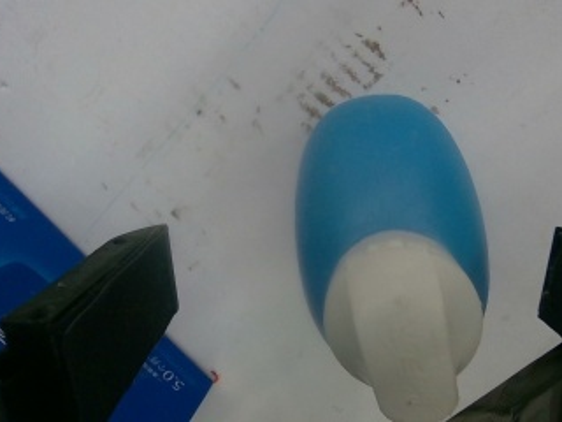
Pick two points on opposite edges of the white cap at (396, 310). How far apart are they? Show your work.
Real span: about 3.2 cm
Edge pixels: (348, 253), (455, 379)
Apparent span = sqrt((455 - 348)^2 + (379 - 253)^2) = 165 px
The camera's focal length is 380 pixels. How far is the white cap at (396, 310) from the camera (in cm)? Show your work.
Depth = focal length * real span / apparent span = 380 * 3.2 / 165 = 7.4 cm
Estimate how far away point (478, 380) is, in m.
0.284
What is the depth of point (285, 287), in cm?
28.5
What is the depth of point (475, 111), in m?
0.244
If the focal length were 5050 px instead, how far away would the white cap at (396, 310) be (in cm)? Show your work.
Depth = focal length * real span / apparent span = 5050 * 3.2 / 165 = 97.9 cm
